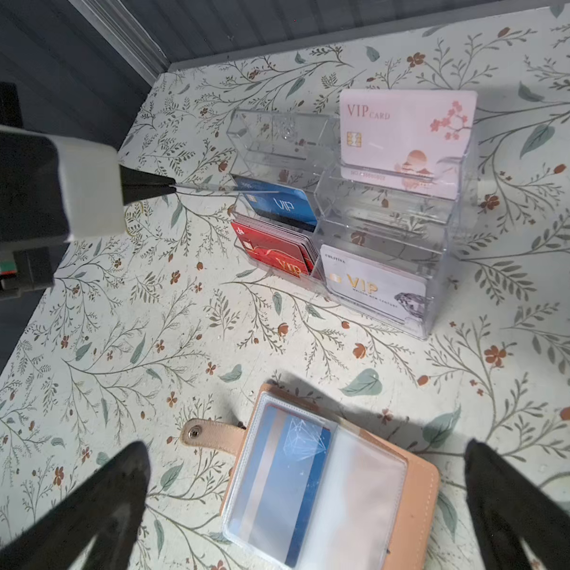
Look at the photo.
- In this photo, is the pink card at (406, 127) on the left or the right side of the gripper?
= right
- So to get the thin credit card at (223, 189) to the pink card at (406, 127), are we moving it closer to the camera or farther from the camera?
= closer
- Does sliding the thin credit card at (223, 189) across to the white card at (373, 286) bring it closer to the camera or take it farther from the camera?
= closer
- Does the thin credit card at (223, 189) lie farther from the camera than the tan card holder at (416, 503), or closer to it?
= farther
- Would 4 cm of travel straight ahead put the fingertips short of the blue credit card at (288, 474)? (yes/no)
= yes
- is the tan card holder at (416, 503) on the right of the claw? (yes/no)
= yes
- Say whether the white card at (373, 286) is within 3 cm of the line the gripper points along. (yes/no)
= no
